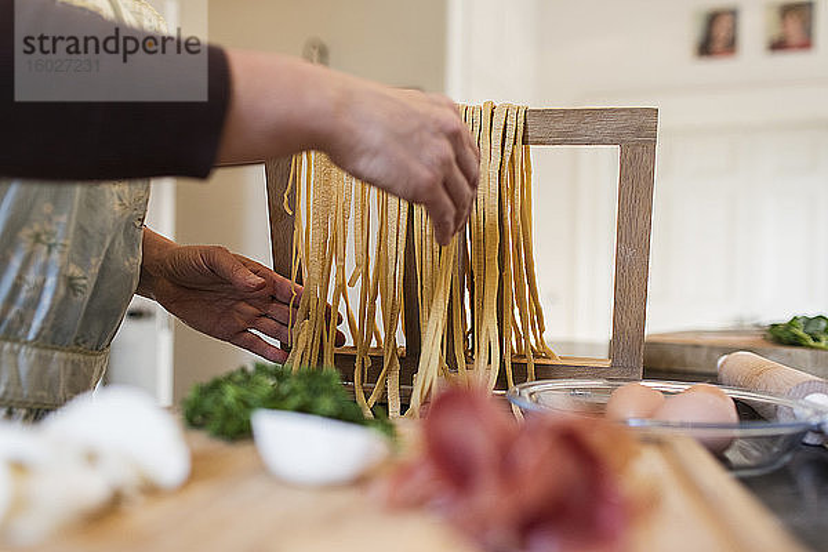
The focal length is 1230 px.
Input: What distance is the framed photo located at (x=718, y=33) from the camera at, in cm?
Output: 422.1 cm
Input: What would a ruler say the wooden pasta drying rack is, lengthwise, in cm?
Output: 34.6 cm
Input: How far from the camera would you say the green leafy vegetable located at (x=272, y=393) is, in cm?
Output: 83.8 cm
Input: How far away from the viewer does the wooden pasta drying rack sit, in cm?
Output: 113.3 cm
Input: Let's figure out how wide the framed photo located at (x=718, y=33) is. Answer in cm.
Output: 14.1 cm
